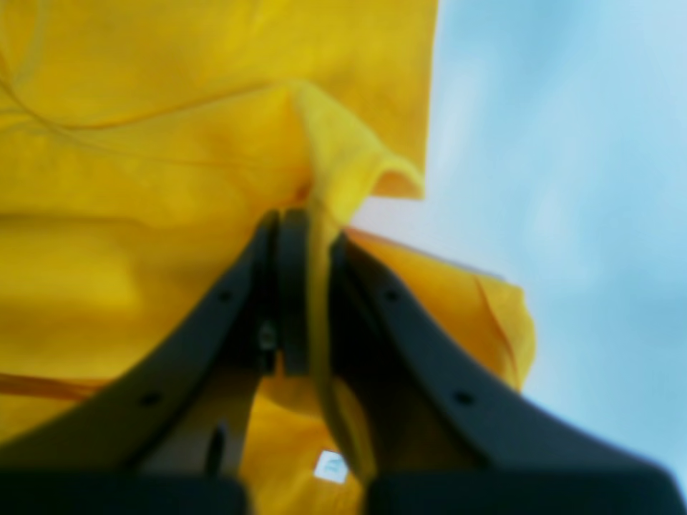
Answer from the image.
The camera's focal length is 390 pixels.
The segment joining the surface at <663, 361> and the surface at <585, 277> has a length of 40mm.
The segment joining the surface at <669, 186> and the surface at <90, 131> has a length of 221mm.
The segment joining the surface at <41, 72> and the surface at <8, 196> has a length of 49mm.
